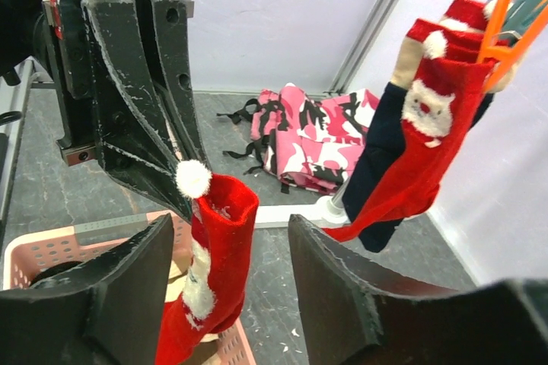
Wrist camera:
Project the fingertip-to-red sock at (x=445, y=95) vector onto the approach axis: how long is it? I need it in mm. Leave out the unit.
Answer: 115
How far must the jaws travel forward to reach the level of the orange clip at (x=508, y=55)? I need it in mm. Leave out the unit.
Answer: 107
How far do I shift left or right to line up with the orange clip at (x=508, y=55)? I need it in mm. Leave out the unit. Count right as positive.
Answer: 170
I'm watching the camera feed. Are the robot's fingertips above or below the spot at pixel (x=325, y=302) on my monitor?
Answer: above
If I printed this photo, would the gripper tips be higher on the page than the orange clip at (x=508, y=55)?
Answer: no
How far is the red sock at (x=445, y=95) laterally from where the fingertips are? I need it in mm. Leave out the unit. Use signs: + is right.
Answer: 153
